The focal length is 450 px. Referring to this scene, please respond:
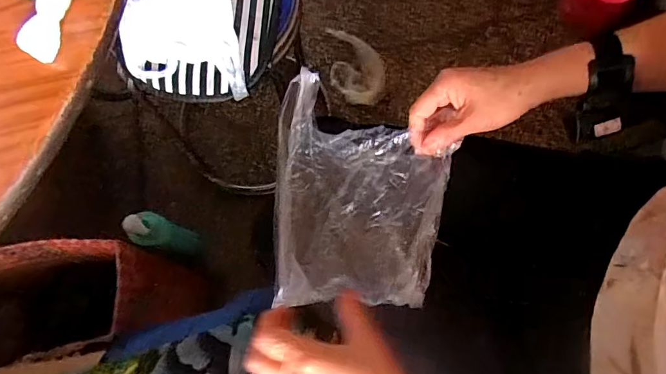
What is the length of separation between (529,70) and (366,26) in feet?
2.659

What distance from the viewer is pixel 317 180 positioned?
1.589ft

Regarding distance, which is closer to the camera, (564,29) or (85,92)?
(85,92)

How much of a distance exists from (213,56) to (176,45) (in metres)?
0.048

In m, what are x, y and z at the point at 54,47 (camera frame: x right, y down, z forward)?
(-0.180, -0.090, 0.292)

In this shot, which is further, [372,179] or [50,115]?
[372,179]

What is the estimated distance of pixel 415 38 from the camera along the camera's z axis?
1.134 m

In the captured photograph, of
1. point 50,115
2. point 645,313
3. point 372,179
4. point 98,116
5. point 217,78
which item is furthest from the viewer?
point 98,116

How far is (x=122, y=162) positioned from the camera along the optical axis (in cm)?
104.4

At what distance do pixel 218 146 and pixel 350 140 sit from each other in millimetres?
650

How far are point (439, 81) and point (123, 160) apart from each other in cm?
84.8

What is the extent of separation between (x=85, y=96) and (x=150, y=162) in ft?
2.666

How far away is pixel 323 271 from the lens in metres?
0.466

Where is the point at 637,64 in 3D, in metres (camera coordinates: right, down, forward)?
(0.266, -0.107, 0.380)

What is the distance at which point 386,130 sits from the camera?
1.511ft

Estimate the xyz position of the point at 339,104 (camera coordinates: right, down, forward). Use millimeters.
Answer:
(17, -206, 1107)

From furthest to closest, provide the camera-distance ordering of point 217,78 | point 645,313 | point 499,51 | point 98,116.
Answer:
point 499,51 > point 98,116 > point 217,78 > point 645,313

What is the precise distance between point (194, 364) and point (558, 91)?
1.624 feet

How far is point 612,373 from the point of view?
350mm

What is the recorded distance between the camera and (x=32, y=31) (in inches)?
11.34

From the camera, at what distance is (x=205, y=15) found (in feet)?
1.961

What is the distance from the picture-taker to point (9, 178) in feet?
0.908

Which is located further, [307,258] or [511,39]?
[511,39]
